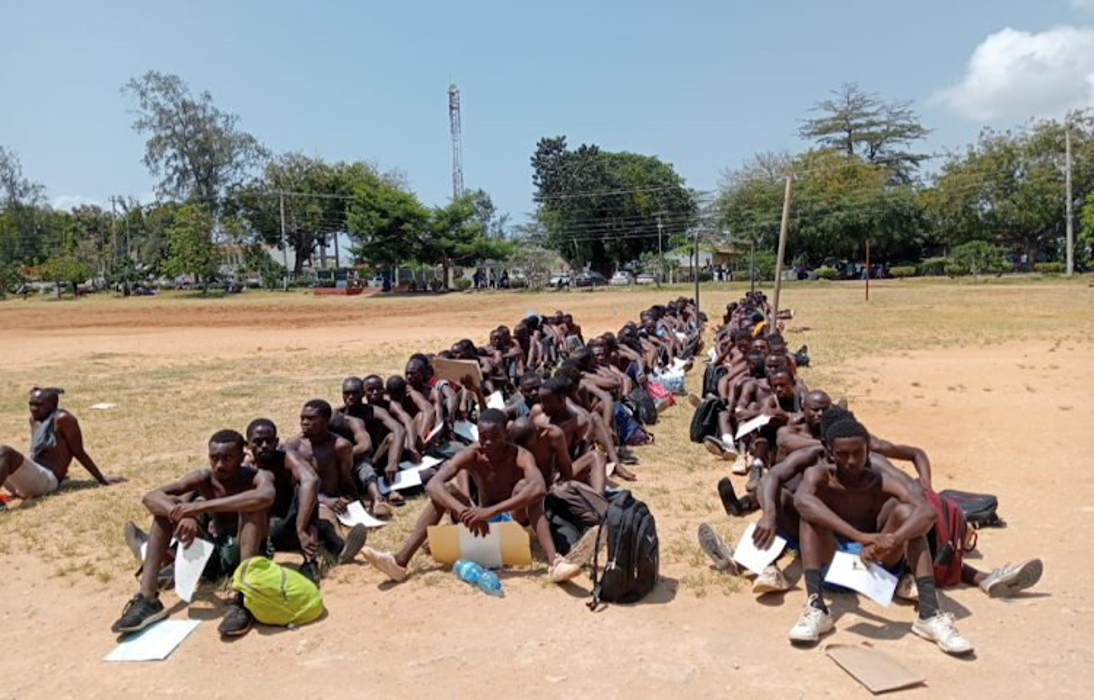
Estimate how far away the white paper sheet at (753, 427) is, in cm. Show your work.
Endpoints: (735, 435), (772, 416)
Physical span ≈ 40.8 cm
Span in pixels = √((772 - 735)² + (435 - 416)²) = 42 px
Focal length ≈ 800 px
Distance from the camera = focal length × physical span / span in pixels = 800 × 40.8 / 42 = 777.1 cm
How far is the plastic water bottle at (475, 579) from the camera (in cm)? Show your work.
Endpoints: (452, 567), (503, 592)
Physical span ≈ 39.4 cm
Span in pixels = √((503 - 452)² + (592 - 567)²) = 57 px
Distance from the camera = focal length × physical span / span in pixels = 800 × 39.4 / 57 = 553.0 cm
